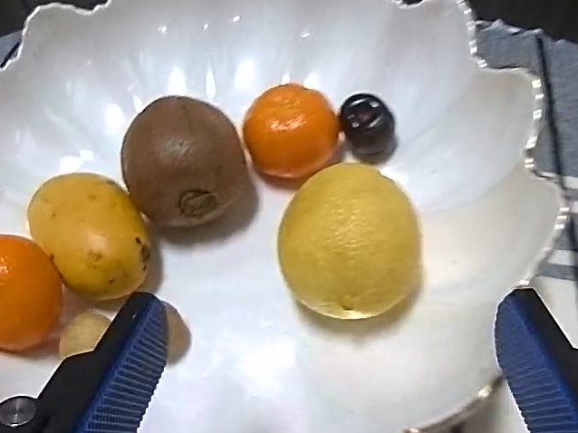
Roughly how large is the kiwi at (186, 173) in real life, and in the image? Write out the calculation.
Real span ≈ 5.8 cm
Edges: (161, 98), (203, 224)
Span in the image = √((203 - 161)² + (224 - 98)²) = 133 px
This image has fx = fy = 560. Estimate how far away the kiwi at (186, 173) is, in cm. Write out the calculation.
Distance = focal length · real span / span in the image = 560 · 5.8 / 133 = 24.4 cm
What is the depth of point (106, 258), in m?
0.208
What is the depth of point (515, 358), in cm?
10.4
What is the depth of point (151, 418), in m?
0.193
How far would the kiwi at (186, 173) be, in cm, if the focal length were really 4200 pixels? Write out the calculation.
Distance = focal length · real span / span in the image = 4200 · 5.8 / 133 = 183.2 cm
